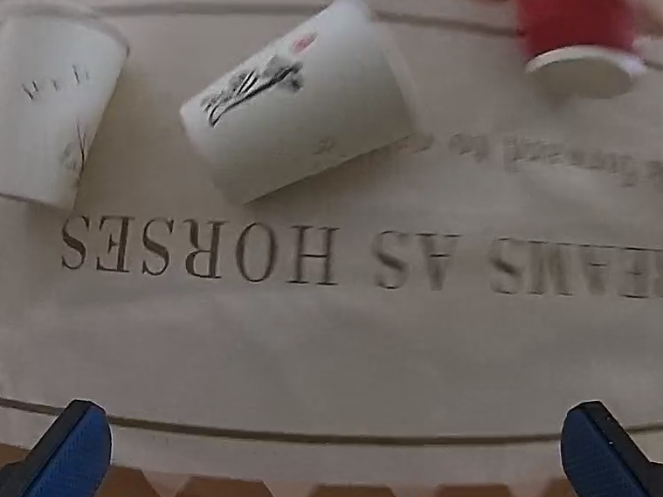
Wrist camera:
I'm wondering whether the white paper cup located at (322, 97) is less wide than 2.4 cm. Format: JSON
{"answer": false}
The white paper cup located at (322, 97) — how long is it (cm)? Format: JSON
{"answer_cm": 9.0}
